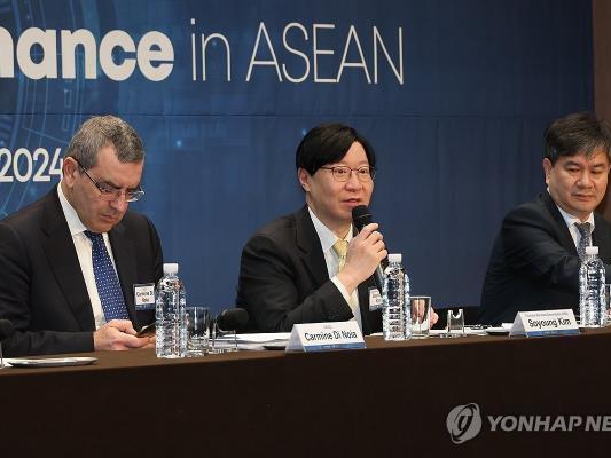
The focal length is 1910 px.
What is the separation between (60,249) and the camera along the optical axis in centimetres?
591

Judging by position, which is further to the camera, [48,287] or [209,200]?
[209,200]

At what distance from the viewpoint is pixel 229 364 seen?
4.18m

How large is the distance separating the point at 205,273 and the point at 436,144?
144 cm

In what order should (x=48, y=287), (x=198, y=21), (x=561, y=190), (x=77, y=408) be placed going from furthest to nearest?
(x=198, y=21) > (x=561, y=190) > (x=48, y=287) > (x=77, y=408)

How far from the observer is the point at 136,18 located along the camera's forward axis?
8.32 m

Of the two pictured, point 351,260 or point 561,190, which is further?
point 561,190

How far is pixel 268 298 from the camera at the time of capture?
6.14m

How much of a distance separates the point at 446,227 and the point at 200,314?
16.3ft

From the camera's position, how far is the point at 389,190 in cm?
924

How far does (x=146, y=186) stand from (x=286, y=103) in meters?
0.82

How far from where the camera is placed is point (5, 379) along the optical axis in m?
3.79

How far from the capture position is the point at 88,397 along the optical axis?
154 inches

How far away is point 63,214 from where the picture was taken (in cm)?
600

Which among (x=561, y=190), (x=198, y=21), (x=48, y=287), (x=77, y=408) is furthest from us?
(x=198, y=21)

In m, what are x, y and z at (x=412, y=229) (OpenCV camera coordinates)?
(0.52, 0.00, 9.35)

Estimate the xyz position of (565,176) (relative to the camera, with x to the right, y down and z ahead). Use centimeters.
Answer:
(97, -19, 708)

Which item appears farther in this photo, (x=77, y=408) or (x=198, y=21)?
(x=198, y=21)

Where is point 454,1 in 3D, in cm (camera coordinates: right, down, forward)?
(74, -112, 942)

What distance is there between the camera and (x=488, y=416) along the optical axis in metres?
4.69

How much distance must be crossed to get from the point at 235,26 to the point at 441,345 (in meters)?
4.27

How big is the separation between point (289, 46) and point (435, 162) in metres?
1.06

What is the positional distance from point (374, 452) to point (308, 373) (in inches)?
10.7
